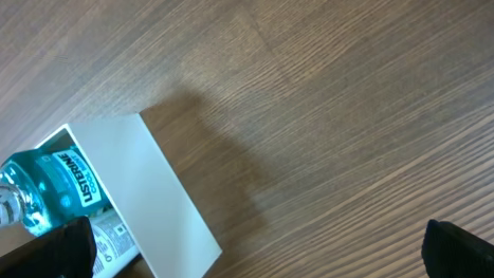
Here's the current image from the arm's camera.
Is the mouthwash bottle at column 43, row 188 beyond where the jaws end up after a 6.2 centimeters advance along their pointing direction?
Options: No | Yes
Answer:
Yes
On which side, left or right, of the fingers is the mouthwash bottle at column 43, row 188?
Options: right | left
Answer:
left
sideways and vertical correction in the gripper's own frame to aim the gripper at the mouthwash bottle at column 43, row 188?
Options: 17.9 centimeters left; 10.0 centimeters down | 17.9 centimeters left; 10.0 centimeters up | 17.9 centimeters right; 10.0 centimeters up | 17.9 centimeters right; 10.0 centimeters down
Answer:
17.9 centimeters left; 10.0 centimeters down
